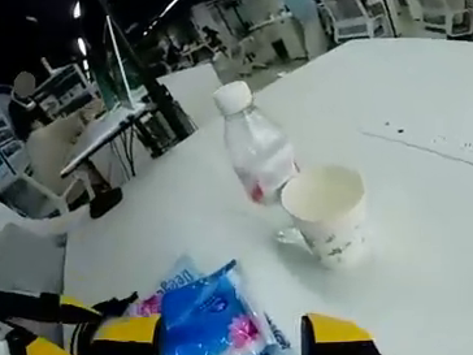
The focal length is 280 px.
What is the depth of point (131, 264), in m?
0.40
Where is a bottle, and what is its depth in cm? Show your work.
Pixel: (256, 152)
Edge pixels: (221, 86), (280, 187)
Apparent size = sqrt((280 - 221)^2 + (187 - 86)^2) = 117 px
Actual size: about 10.3 cm
Distance from the camera = focal length * actual size / apparent size = 280 * 10.3 / 117 = 24.6 cm
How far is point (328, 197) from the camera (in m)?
0.21
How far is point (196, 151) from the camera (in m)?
0.63
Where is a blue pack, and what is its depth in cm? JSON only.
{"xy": [211, 338], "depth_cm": 21.7}
